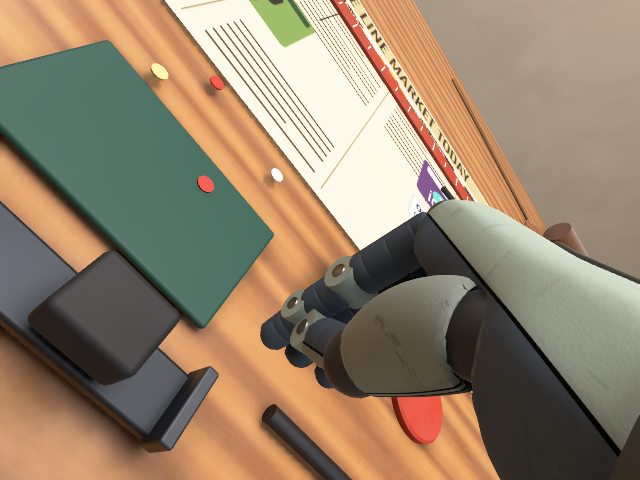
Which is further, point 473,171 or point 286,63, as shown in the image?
point 473,171

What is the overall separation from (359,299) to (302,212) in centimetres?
33.6

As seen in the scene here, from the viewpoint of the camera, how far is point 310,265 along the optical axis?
44.0cm

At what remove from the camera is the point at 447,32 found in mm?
2320

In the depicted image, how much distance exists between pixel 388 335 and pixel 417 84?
105.5cm

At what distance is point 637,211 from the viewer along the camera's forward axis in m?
2.526

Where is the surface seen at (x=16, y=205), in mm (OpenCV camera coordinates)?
(-188, -21, 250)

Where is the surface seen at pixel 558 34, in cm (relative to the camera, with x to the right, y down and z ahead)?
(127.5, -109.9, 215.6)

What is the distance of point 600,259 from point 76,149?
3275 millimetres

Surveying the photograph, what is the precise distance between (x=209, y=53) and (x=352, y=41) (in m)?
0.427

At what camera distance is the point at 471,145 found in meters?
1.218

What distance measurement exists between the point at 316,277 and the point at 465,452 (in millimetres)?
324

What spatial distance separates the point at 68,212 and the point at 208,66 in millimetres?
242

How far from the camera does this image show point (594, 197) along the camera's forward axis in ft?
8.412

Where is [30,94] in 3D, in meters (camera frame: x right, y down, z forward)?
(-0.194, -0.097, 0.270)

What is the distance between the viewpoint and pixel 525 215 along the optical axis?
55.15 inches

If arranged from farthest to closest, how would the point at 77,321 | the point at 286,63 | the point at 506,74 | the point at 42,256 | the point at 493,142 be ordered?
the point at 506,74
the point at 493,142
the point at 286,63
the point at 42,256
the point at 77,321

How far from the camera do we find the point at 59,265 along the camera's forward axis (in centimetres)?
23.5

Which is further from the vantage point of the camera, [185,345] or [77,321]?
[185,345]

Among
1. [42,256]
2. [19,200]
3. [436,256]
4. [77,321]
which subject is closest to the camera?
[436,256]

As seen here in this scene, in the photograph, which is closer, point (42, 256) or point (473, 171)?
point (42, 256)

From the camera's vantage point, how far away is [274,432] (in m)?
0.321

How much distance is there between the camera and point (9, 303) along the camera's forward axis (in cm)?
21.0
